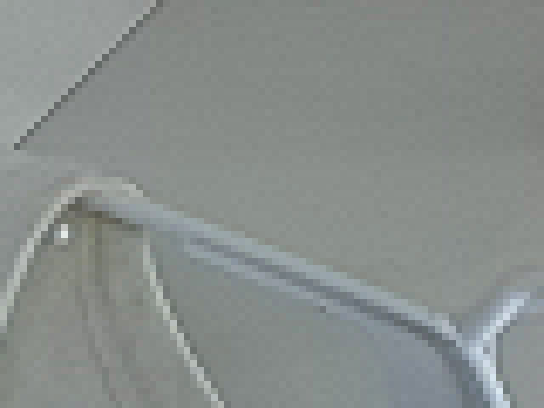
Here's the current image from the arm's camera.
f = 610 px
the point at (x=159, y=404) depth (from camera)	7 inches
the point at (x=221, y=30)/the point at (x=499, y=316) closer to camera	the point at (x=499, y=316)
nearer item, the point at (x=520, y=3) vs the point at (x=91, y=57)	the point at (x=520, y=3)
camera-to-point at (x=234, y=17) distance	13 inches
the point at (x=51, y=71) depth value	14 inches
